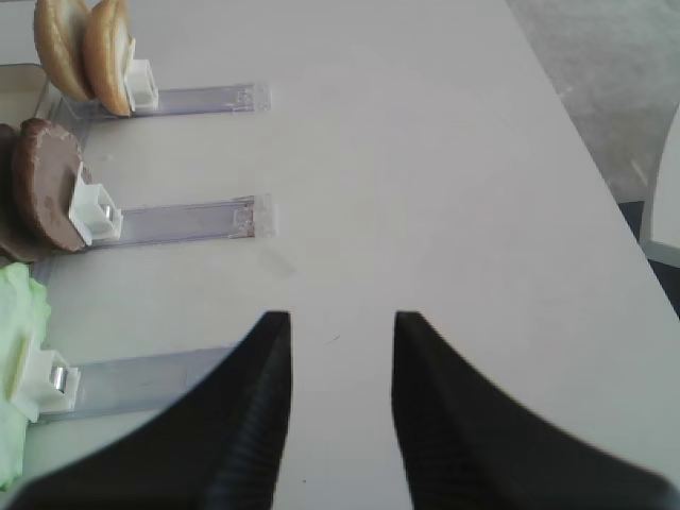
Input: distance from camera to the spot at (153, 79), in mm?
Output: Roughly 513 millimetres
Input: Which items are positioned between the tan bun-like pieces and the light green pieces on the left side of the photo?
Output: The brown, round patty-like pieces are between them.
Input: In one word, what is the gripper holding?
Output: Nothing
Input: closest to cam between the patties at (45, 186) and the spot at (364, 265)?
Output: The patties at (45, 186)
Input: Is the spot at (559, 287) in front of the spot at (220, 40), as seen from the camera? True or false?
Output: True
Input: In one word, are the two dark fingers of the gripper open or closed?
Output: Open
Input: Can you see whether the spot at (113, 224) or the spot at (305, 153) is farther from the camera?
Output: The spot at (305, 153)
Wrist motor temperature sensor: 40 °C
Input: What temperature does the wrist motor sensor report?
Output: The wrist motor sensor reports a temperature of 40 °C.
